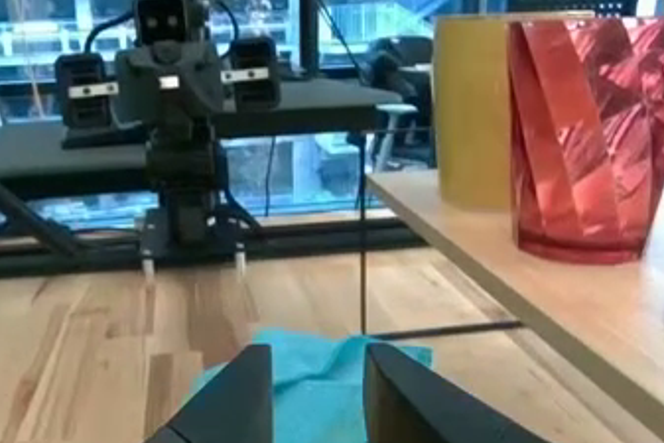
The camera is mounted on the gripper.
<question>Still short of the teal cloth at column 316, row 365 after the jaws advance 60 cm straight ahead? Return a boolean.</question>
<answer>False</answer>
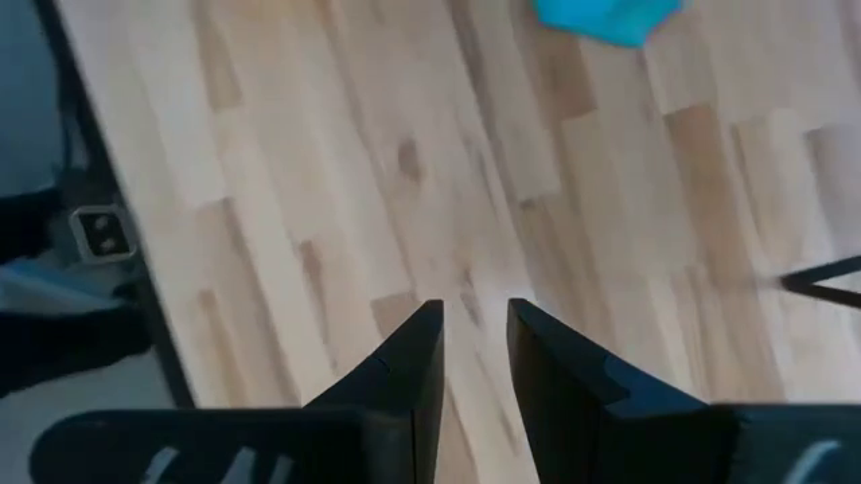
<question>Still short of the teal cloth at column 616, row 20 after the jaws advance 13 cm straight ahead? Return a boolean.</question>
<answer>True</answer>
